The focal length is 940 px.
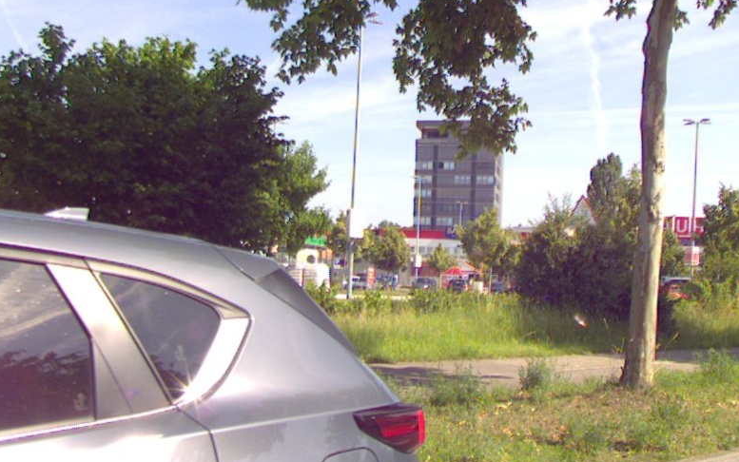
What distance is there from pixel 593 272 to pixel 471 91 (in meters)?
10.9

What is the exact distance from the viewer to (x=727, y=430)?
9.02 m

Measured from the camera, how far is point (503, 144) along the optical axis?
47.9 feet

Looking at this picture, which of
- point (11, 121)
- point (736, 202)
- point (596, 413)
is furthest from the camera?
point (736, 202)

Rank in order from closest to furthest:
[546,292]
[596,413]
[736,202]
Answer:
[596,413]
[546,292]
[736,202]

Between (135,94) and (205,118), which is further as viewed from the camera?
(135,94)

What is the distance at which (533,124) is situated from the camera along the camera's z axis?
1437 centimetres

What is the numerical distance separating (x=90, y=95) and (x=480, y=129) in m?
5.77

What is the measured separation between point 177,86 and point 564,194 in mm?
12578

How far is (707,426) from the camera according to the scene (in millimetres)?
9163

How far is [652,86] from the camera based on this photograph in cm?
1092

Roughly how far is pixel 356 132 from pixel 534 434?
3486 centimetres

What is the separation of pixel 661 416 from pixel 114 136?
27.6 ft

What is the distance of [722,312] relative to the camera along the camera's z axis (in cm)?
2652

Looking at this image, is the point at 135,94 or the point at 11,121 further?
the point at 135,94

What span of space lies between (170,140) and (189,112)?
1.06m

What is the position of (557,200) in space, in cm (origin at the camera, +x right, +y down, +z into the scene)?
(493, -75, 2508)

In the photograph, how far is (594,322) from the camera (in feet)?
74.5

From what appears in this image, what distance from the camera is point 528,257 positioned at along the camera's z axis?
24.5 metres

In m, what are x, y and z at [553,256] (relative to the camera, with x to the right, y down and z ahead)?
(4.55, 0.63, 23.69)

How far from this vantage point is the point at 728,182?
44.3m

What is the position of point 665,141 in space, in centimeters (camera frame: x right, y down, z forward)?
(334, -97, 1090)

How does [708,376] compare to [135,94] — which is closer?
[708,376]
